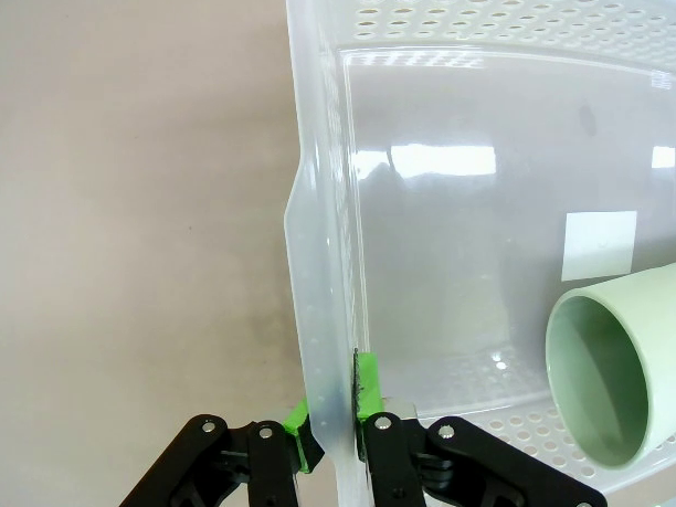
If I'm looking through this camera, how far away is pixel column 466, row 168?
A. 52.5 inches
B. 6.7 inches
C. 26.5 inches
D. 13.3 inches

B.

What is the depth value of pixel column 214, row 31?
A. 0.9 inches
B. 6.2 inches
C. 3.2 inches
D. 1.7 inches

B.

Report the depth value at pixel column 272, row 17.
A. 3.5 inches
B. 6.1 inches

B.

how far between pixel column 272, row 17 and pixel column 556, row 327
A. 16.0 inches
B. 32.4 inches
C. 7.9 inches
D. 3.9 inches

C.

